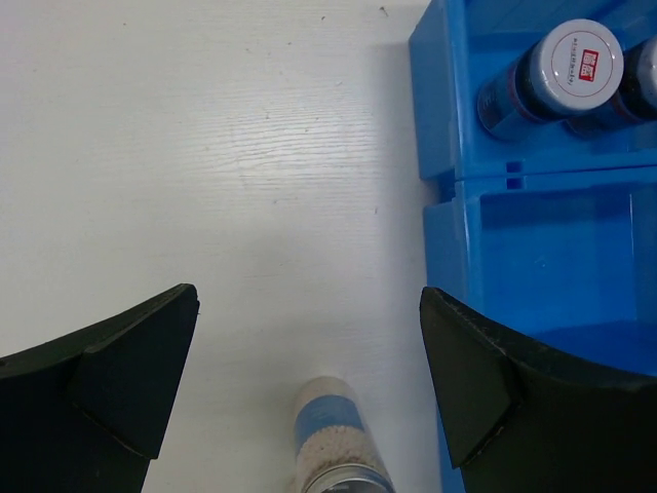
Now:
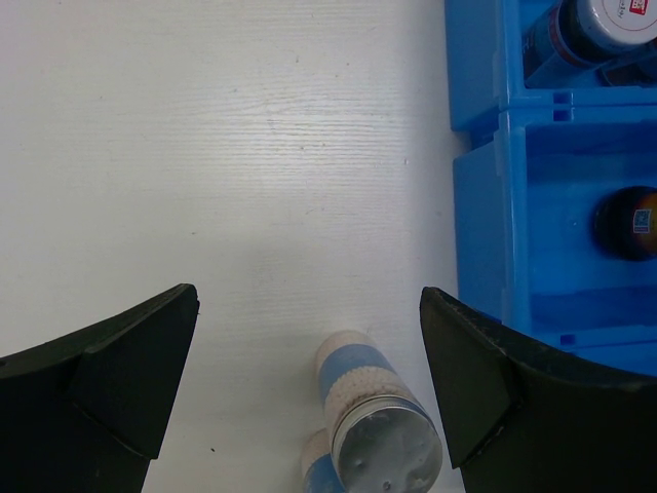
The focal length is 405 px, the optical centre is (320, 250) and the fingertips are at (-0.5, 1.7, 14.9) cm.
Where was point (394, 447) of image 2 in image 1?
out of view
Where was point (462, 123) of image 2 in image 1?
[428, 176]
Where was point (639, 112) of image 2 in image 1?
[589, 178]
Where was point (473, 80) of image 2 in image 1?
[435, 140]
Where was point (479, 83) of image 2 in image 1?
[441, 144]
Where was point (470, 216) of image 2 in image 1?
[438, 267]
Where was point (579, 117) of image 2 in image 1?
[531, 185]
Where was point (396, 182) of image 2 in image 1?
[368, 231]
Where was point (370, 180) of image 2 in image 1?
[342, 230]
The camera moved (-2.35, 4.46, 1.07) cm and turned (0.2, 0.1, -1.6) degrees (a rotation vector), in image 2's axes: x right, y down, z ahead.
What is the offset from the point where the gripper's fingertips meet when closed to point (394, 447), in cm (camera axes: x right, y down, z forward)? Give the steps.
Match in image 1: out of view, so can't triangulate
Depth ~ 20.8 cm
Right of the camera = (x - centre x) * depth / focal length = (394 - 320) * 20.8 / 405 = 3.8 cm
Down from the camera = (y - centre y) * depth / focal length = (447 - 250) * 20.8 / 405 = 10.1 cm
From the fingertips = (right, down, depth) - fingertips = (3.8, 10.1, 20.8) - (-0.5, 1.7, 14.9) = (4.3, 8.4, 5.9) cm
Between the fingers? no
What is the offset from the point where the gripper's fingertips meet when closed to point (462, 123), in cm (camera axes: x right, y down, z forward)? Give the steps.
Match in image 1: (428, 176)
Lens distortion: small
With the camera's turn undone = (428, 176) rotated by (-0.2, -0.1, 1.6) degrees = (429, 181)
Parallax in y = 181 - 123 = 58 px
Pixels from centre = 181 - 250 = -69 px
Depth = (focal length * move down - pixels from centre * move ahead) / parallax = (405 * 4.46 - (-69) * 1.07) / 58 = (1806.3 - (-73.83)) / 58 = 1880.13 / 58 = 32.4 cm
Right of the camera = (x - centre x) * depth / focal length = (462 - 320) * 32.4 / 405 = 11.4 cm
Down from the camera = (y - centre y) * depth / focal length = (123 - 250) * 32.4 / 405 = -10.2 cm
From the fingertips = (right, down, depth) - fingertips = (11.4, -10.2, 32.4) - (-0.5, 1.7, 14.9) = (11.9, -11.9, 17.5) cm
Between the fingers? no
